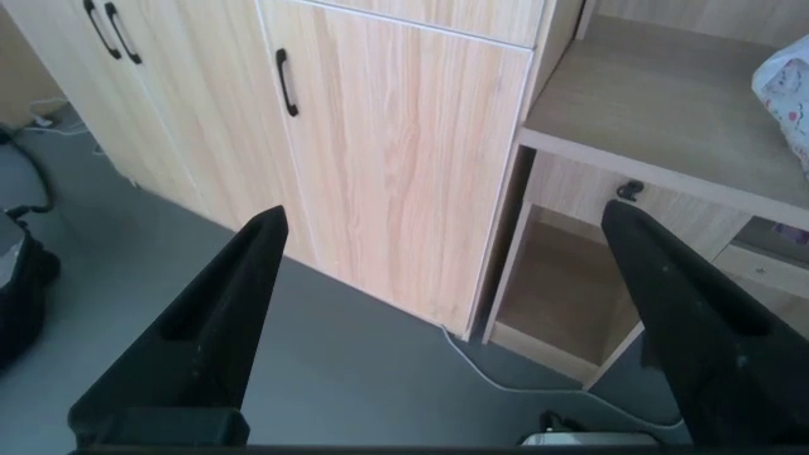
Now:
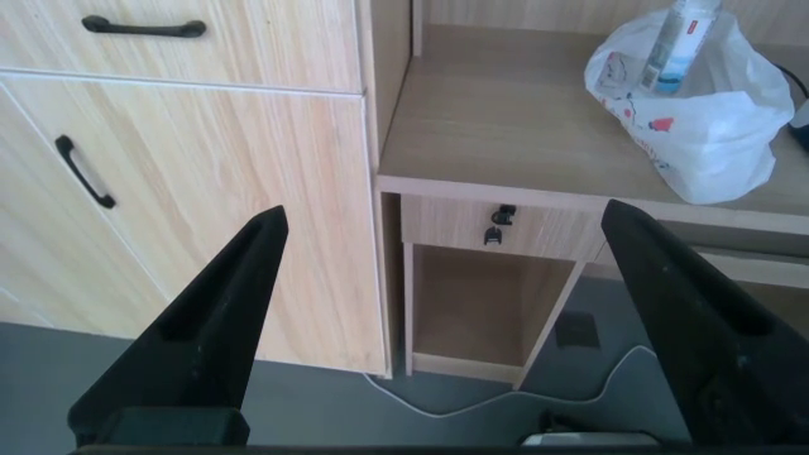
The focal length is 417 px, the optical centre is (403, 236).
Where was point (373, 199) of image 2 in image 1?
[511, 150]
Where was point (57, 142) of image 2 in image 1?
[277, 53]
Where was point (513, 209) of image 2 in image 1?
[642, 186]
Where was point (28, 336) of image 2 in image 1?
[189, 219]
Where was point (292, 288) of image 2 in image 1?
[410, 223]
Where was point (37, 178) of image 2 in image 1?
[249, 82]
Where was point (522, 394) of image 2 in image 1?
[591, 397]
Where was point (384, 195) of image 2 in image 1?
[522, 149]
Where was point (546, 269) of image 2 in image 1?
hidden
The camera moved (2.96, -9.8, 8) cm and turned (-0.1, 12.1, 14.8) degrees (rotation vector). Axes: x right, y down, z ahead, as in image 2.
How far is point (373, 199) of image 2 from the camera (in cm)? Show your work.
Match in image 1: (511, 150)
Lens distortion: small
Corrected for the turn = (511, 150) rotated by (0.1, -12.1, -14.8) degrees = (397, 138)
Parallax in y = 138 − 199 = -61 px
Pixels from centre = 138 − 236 = -98 px
Depth = (focal length × move down − pixels from centre × move ahead) / parallax = (417 × (-9.8) − (-98) × 8) / (-61) = (-4086.6 − (-784)) / (-61) = -3302.6 / (-61) = 54.1 cm
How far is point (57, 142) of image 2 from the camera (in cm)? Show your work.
Match in image 1: (277, 53)
Lens distortion: small
Corrected for the turn = (277, 53) rotated by (0.1, -12.1, -14.8) degrees = (124, 87)
Parallax in x = 124 − 57 = 67 px
Pixels from centre = 124 − 403 = -279 px
Depth = (focal length × move right − pixels from centre × move ahead) / parallax = (417 × 2.96 − (-279) × 8) / 67 = (1234.32 − (-2232)) / 67 = 3466.32 / 67 = 51.7 cm
